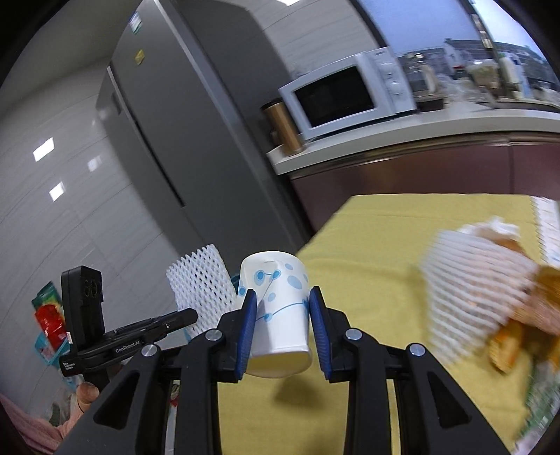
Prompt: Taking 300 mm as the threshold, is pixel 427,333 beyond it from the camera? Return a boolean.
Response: False

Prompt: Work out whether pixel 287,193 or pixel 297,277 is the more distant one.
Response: Pixel 287,193.

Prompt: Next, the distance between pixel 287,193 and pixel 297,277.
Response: 669 mm.

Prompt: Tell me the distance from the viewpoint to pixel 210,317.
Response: 222 mm.

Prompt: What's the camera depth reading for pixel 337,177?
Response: 625 mm.

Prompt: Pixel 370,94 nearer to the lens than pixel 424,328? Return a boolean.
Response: False

